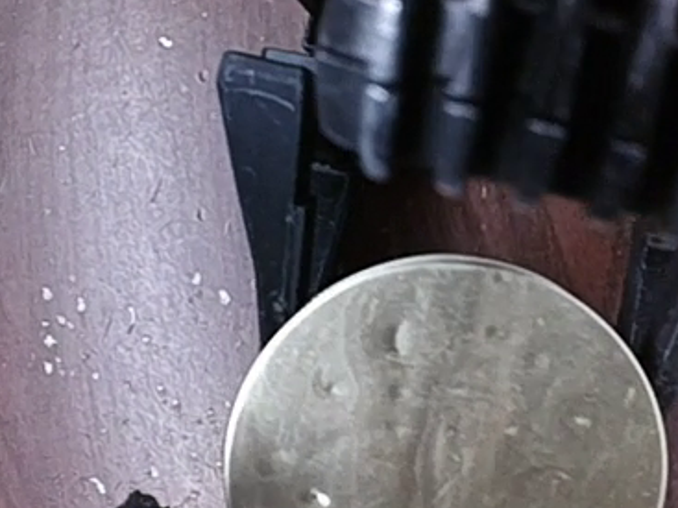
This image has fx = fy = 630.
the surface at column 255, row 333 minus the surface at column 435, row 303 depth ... 3 inches
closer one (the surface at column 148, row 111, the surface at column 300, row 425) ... The surface at column 300, row 425
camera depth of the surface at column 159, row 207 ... 7 inches
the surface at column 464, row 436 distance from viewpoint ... 4 inches
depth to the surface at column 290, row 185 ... 5 inches
